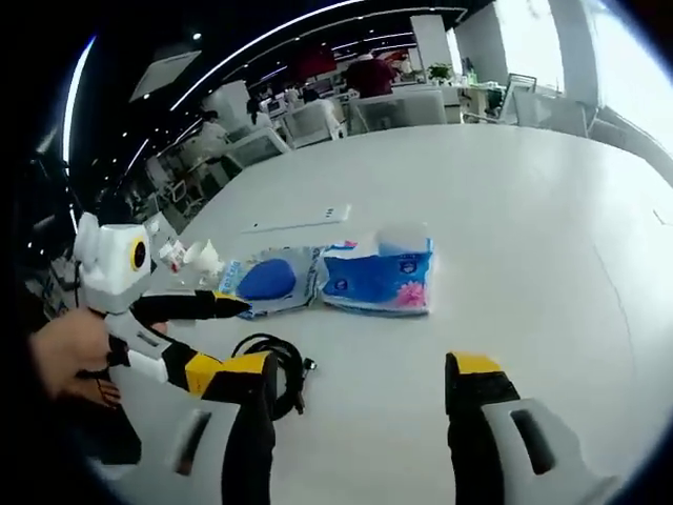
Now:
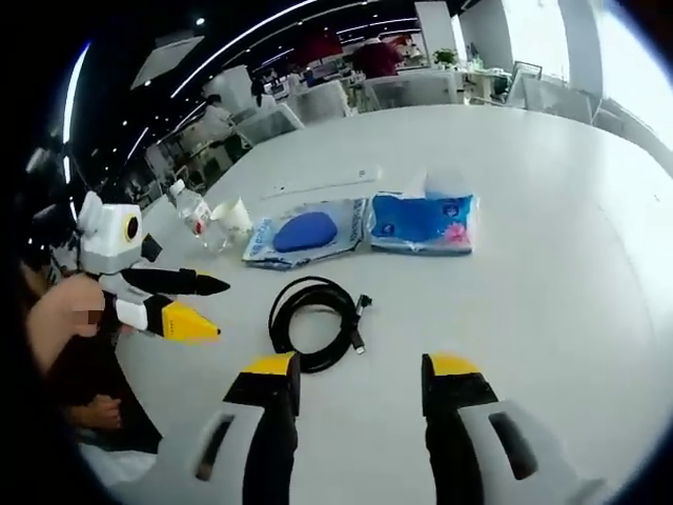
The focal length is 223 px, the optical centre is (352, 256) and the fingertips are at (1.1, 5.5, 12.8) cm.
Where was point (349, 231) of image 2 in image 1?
[304, 285]
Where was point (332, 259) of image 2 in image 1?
[287, 313]
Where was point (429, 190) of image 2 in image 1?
[383, 246]
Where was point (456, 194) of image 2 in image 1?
[413, 249]
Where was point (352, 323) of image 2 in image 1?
[300, 383]
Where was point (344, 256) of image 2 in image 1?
[299, 311]
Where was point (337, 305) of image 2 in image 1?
[285, 364]
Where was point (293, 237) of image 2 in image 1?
[255, 285]
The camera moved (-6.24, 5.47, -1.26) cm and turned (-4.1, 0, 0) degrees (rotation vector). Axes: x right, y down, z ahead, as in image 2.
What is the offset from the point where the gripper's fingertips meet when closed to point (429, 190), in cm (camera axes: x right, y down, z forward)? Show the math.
Same point in image 1: (383, 246)
Lens distortion: too large to triangulate
Depth by eye ~ 26.5 cm
Right of the camera ~ 9.8 cm
Down from the camera ~ -8.5 cm
From the fingertips = (right, down, depth) - fingertips = (9.8, -8.5, 26.5) - (1.1, 5.5, 12.8) = (8.7, -14.0, 13.7) cm
Between the fingers? no
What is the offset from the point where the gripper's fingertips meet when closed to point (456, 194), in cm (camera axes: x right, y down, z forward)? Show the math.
Same point in image 1: (413, 249)
Lens distortion: too large to triangulate
Depth by eye ~ 25.6 cm
Right of the camera ~ 13.3 cm
Down from the camera ~ -8.1 cm
From the fingertips = (right, down, depth) - fingertips = (13.3, -8.1, 25.6) - (1.1, 5.5, 12.8) = (12.2, -13.6, 12.8) cm
Between the fingers? no
